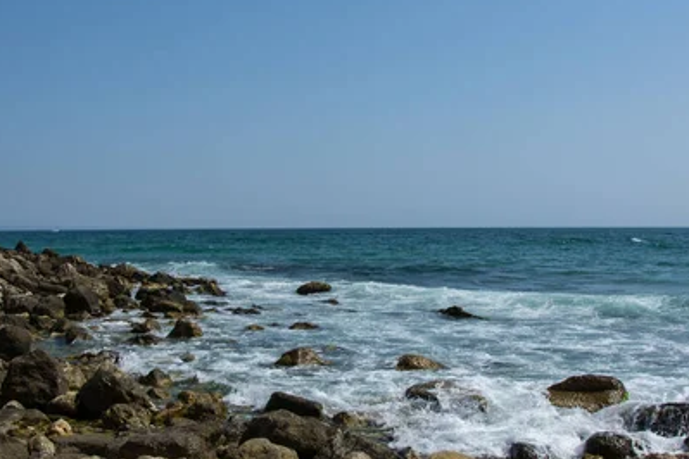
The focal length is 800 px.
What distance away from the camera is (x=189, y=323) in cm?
1580

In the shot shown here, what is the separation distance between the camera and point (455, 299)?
2348 centimetres

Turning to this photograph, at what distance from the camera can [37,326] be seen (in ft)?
53.4

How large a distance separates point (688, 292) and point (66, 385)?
795 inches

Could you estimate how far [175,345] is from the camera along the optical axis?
48.0 feet

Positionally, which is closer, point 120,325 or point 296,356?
point 296,356

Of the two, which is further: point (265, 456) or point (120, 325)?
point (120, 325)

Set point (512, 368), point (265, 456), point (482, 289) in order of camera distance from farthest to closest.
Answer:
point (482, 289) > point (512, 368) > point (265, 456)

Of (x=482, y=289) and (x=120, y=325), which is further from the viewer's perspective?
(x=482, y=289)

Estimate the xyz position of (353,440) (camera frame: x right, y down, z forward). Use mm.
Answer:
(83, 2038, 7609)

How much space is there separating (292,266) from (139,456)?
3375cm

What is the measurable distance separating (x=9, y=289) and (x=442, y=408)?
14364 mm

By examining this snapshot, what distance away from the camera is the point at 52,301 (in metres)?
18.6

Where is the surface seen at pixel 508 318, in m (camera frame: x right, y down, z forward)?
(3.95, 2.15, 19.12)

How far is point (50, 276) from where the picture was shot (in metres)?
24.9

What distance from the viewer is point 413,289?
89.0 feet

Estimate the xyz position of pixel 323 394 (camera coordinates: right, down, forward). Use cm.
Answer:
(-28, 222, 1066)

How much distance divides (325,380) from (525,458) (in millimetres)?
4254

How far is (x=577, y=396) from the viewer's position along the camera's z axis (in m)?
10.1

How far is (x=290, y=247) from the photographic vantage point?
62.3 m

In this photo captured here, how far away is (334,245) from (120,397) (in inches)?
2204

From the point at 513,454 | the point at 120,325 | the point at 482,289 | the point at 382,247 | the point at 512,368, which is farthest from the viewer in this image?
the point at 382,247

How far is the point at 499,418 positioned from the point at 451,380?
165cm
